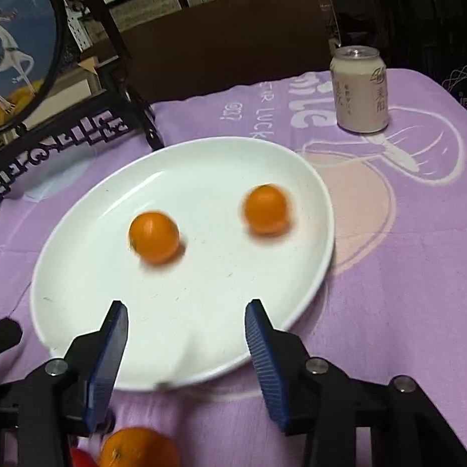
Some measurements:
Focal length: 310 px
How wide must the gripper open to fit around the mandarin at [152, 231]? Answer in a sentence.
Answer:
It measures about 4.2 cm.
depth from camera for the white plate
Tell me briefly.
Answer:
Estimated at 21.5 cm.
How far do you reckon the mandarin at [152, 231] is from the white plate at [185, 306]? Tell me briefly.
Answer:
Roughly 6.1 cm in a straight line.
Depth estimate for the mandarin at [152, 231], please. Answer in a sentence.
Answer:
The camera is 23.1 cm from the mandarin at [152, 231].
